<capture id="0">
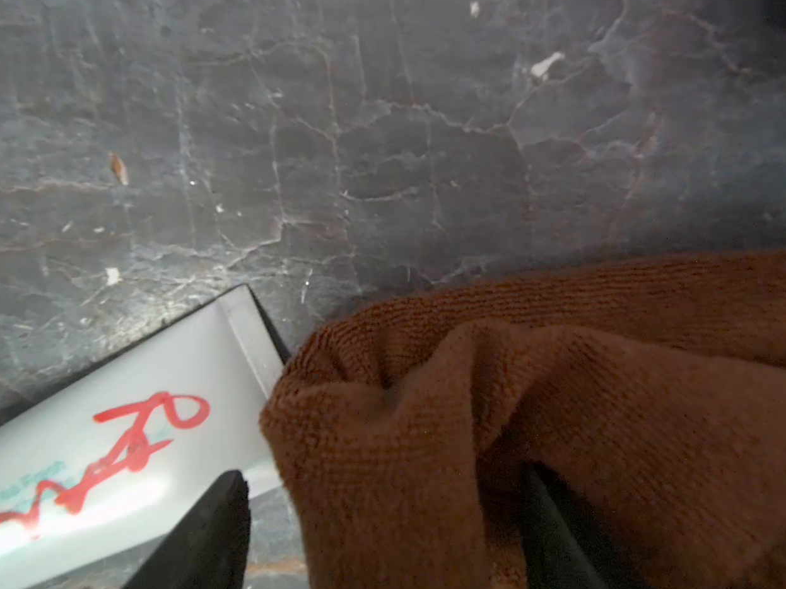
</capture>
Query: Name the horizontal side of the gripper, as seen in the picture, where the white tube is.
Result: Left.
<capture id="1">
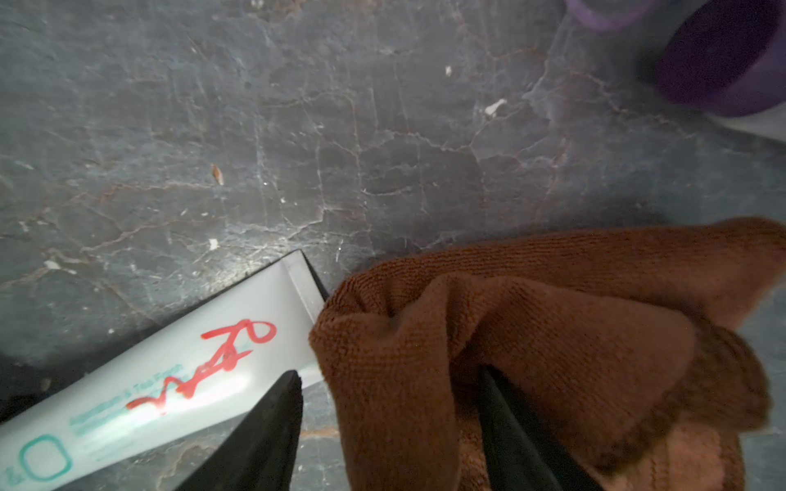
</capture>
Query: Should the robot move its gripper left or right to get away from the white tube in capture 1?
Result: Right.
